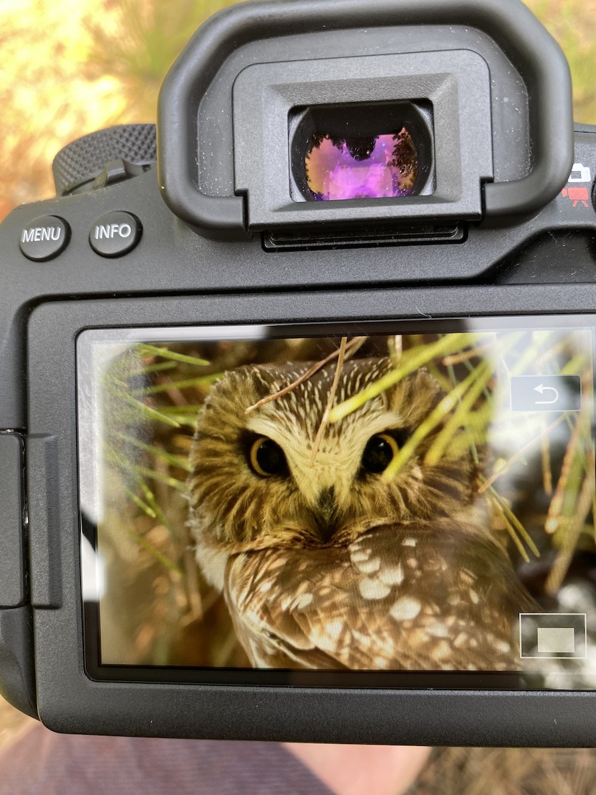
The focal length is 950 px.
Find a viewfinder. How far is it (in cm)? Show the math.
Location: (361, 151)
Opposite edges: (291, 156), (432, 146)
Span in pixels = sqrt((432 - 291)^2 + (156 - 146)^2) = 141 px
True span ≈ 1.8 cm
Distance from the camera = focal length * true span / span in pixels = 950 * 1.8 / 141 = 12.1 cm
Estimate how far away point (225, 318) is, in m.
0.13
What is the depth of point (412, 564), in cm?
12.6
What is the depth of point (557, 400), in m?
0.12
